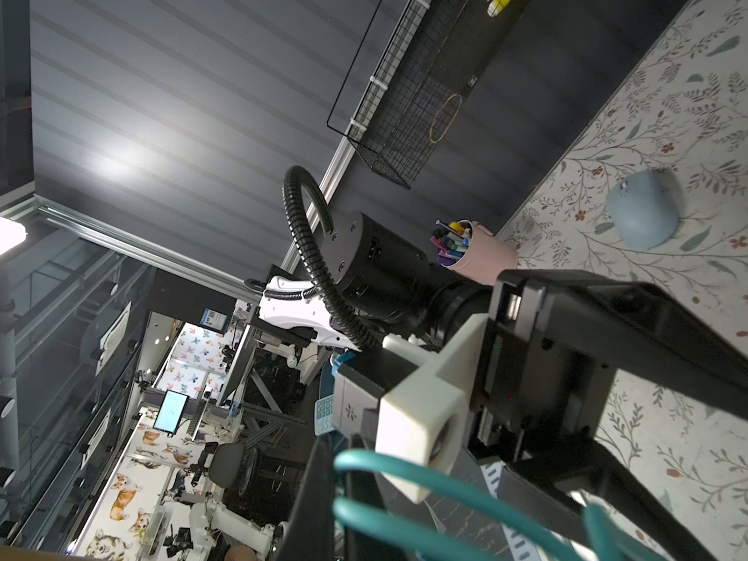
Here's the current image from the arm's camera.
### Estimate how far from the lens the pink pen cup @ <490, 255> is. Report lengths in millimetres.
595 millimetres

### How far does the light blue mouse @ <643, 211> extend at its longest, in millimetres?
96 millimetres

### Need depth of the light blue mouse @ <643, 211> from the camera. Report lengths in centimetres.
40.9 centimetres

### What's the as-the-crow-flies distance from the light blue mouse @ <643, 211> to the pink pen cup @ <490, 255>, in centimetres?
22.2 centimetres

